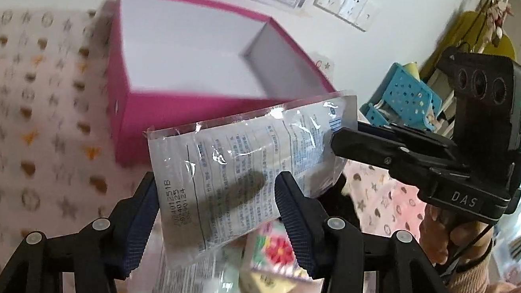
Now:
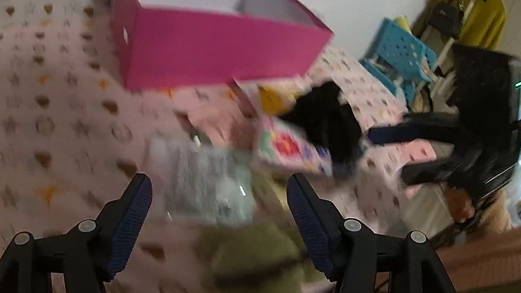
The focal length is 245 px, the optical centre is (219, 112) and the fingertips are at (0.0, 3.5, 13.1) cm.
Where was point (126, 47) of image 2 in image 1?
[116, 119]
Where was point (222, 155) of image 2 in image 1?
[211, 254]
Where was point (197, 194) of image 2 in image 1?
[183, 291]
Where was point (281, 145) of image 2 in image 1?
[274, 252]
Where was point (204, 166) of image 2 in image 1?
[193, 266]
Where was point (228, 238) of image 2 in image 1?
out of view
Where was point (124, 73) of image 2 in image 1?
[115, 143]
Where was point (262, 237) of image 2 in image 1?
out of view
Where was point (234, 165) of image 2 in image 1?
[223, 262]
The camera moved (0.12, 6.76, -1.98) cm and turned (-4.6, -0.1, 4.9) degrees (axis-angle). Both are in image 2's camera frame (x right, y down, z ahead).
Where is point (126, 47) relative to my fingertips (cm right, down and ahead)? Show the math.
Match in image 1: (116, 119)
Lens distortion: too large to triangulate
Estimated depth ~ 24.0 cm
Right of the camera ~ -9.9 cm
Down from the camera ~ -6.9 cm
Offset = (right, down, depth) - fingertips = (-9.9, -6.9, 24.0) - (0.0, 3.5, 13.1) = (-9.9, -10.4, 10.9) cm
Between the fingers? no
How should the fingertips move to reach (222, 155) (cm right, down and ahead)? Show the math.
Match in image 1: (211, 254)
Lens distortion: too large to triangulate
Estimated depth ~ 22.0 cm
Right of the camera = (x - centre x) * depth / focal length = (222 - 219) * 22.0 / 245 = 0.3 cm
Down from the camera = (y - centre y) * depth / focal length = (155 - 112) * 22.0 / 245 = 3.9 cm
Offset = (right, down, depth) - fingertips = (0.3, 3.9, 22.0) - (0.0, 3.5, 13.1) = (0.3, 0.4, 8.9) cm
Between the fingers? no
